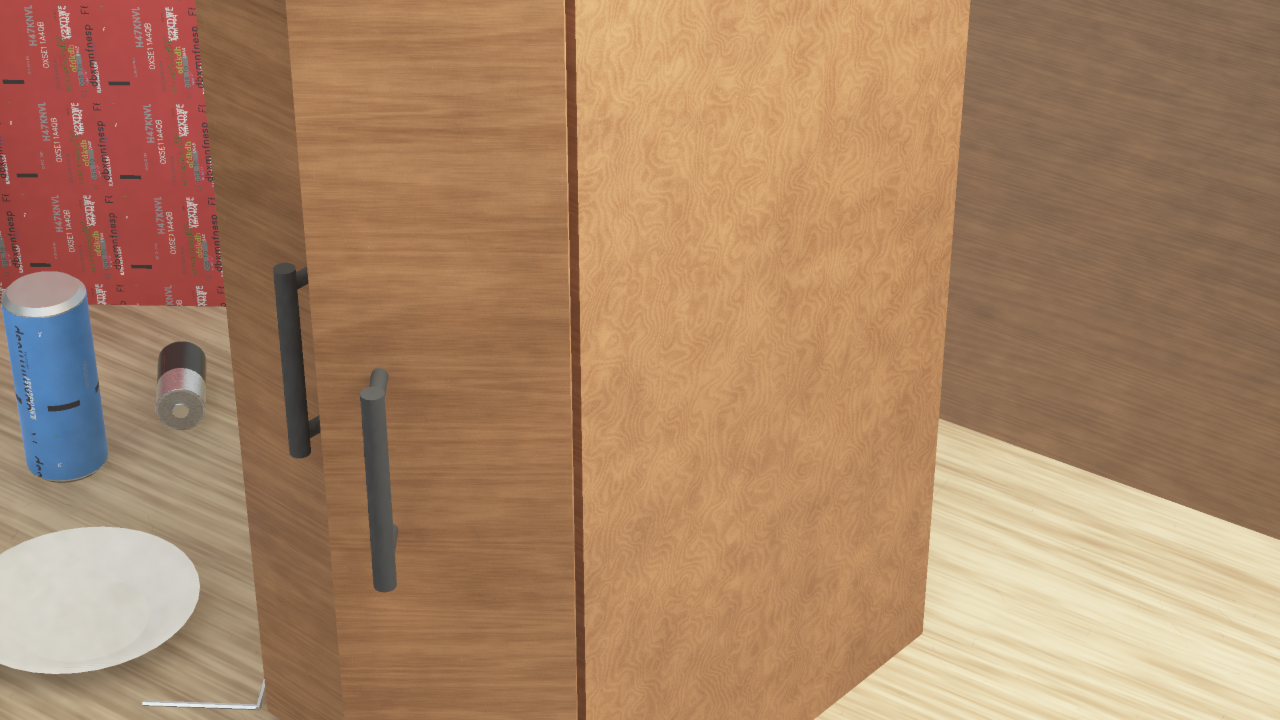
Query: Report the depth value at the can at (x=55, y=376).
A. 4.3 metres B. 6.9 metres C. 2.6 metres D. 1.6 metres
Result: D.
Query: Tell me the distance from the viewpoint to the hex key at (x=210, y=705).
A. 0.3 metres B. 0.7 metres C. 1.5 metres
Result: C.
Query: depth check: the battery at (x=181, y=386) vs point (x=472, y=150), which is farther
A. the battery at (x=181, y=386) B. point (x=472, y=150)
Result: A.
